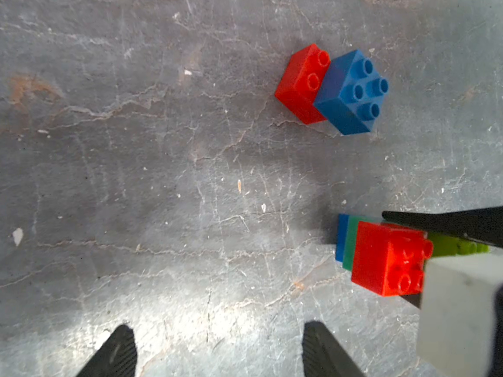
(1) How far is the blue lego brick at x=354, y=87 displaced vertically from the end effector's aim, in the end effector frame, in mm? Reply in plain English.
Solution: Shift 58 mm up to line up.
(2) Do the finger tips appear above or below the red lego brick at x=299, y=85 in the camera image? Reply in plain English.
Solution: The finger tips appear below the red lego brick at x=299, y=85 in the camera image.
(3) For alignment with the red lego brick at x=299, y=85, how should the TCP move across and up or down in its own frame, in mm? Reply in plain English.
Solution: Shift 49 mm right and 56 mm up.
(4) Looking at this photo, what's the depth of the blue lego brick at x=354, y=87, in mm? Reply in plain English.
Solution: I'd estimate 156 mm.
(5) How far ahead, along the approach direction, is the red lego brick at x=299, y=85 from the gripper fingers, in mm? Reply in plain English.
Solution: Still 111 mm.
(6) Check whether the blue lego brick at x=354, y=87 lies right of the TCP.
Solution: Yes
